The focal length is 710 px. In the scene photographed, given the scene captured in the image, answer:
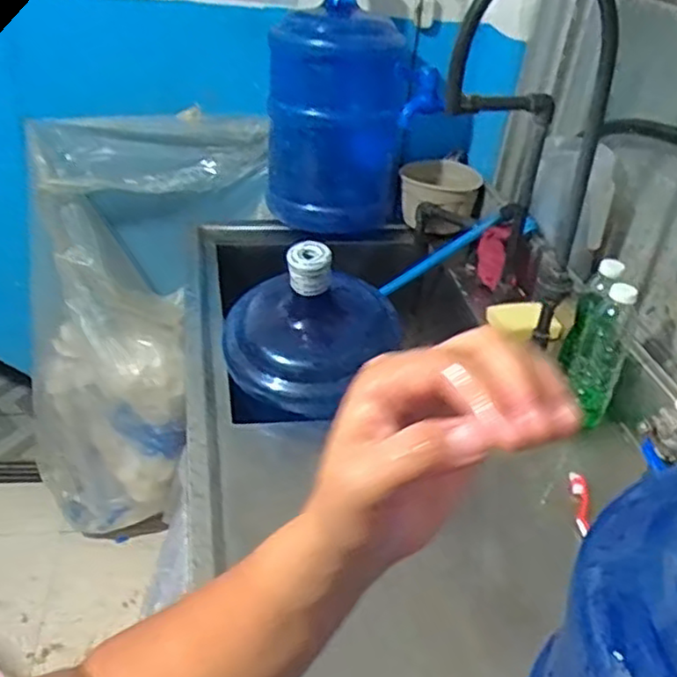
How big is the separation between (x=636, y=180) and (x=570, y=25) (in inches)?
14.33

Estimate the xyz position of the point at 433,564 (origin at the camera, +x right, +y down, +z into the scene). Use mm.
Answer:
(108, 260, 809)

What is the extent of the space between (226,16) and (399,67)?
336 mm

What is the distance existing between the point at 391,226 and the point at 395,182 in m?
0.140

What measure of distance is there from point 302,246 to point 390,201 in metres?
0.666

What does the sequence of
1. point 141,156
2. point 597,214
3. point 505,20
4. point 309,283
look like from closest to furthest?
point 309,283 → point 597,214 → point 505,20 → point 141,156

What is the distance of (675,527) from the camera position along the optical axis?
0.341m

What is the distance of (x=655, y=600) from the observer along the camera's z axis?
1.030 ft

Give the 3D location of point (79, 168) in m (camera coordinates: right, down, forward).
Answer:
(-0.535, -0.351, 1.457)

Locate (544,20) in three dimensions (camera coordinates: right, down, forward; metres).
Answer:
(0.383, -0.590, 1.310)

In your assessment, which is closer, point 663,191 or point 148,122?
point 663,191

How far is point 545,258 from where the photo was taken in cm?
118.8

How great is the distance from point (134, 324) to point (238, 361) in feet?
2.130

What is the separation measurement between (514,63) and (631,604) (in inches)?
50.58

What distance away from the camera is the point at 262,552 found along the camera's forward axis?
0.333 meters

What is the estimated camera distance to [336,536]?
28.4 centimetres

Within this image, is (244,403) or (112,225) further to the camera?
(112,225)

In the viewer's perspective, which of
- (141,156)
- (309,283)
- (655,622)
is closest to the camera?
(655,622)

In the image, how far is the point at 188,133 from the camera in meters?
1.416

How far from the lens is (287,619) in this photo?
1.065 feet

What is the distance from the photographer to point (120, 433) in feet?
5.185

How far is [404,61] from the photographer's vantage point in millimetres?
1310

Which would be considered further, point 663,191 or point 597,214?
point 597,214
